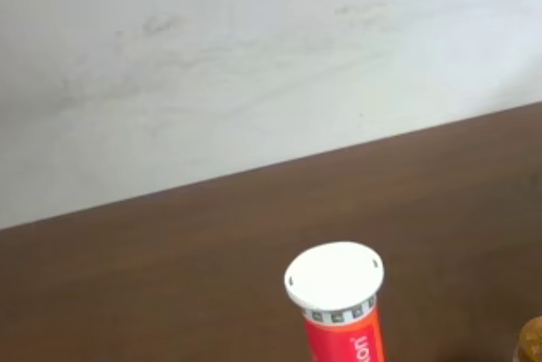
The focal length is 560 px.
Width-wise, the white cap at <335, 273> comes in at 0.032m.
